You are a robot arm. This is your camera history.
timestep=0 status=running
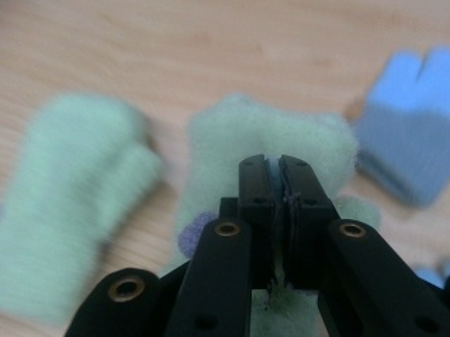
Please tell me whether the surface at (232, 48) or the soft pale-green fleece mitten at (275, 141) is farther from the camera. the surface at (232, 48)
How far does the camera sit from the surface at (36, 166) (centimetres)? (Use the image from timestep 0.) roughly 16.1 cm
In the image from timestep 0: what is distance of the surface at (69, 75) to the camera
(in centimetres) roughly 21.9 cm
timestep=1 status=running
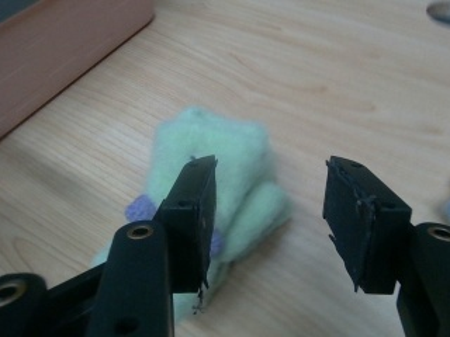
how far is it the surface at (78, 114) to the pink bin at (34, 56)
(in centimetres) roughly 5.1 cm
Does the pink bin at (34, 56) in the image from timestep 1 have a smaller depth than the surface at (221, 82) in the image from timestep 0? no
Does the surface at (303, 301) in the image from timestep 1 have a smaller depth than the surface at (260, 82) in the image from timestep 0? yes
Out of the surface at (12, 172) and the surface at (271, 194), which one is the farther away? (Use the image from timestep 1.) the surface at (12, 172)
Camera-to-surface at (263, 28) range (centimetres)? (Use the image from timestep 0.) roughly 23.2 cm
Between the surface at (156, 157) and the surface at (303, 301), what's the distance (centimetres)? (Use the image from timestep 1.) roughly 11.3 cm
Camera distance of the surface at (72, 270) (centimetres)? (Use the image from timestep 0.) roughly 13.9 cm
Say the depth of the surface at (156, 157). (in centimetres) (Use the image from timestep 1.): roughly 17.4 cm
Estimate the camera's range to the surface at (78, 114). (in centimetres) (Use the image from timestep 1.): roughly 26.3 cm
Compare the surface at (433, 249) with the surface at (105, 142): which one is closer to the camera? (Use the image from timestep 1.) the surface at (433, 249)
